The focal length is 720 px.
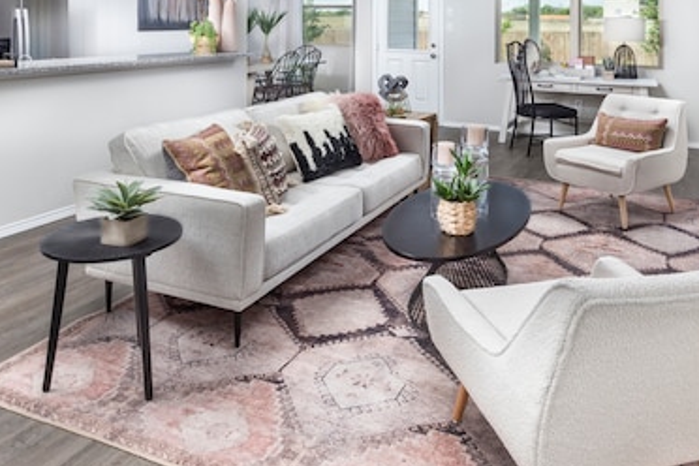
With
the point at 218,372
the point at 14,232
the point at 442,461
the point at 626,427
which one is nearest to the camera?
the point at 626,427

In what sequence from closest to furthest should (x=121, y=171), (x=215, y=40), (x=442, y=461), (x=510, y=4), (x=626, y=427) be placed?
1. (x=626, y=427)
2. (x=442, y=461)
3. (x=121, y=171)
4. (x=215, y=40)
5. (x=510, y=4)

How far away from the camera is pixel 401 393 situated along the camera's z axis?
2.48m

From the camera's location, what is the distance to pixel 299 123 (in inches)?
159

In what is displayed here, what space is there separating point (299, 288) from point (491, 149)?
4444 mm

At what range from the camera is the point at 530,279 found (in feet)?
11.9

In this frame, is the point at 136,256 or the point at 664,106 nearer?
the point at 136,256

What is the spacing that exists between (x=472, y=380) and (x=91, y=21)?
24.6 ft

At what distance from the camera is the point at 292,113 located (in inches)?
171

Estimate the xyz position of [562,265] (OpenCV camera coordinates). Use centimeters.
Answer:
(113, 17, 380)

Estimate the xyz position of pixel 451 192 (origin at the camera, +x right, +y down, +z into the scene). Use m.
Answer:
(0.42, -0.17, 2.93)

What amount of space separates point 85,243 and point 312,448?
3.27 feet

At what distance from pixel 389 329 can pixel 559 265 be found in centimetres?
126

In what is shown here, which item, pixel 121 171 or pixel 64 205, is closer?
pixel 121 171

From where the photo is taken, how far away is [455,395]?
2.45 meters

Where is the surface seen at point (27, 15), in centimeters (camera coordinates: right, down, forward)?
(-307, -208, 685)

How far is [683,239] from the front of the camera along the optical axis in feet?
13.7

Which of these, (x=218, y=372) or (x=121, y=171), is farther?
(x=121, y=171)

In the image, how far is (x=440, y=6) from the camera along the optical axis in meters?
8.35

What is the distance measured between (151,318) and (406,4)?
6480mm

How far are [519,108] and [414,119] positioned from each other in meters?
2.50

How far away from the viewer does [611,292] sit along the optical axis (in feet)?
4.55

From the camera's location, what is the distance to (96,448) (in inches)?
86.0
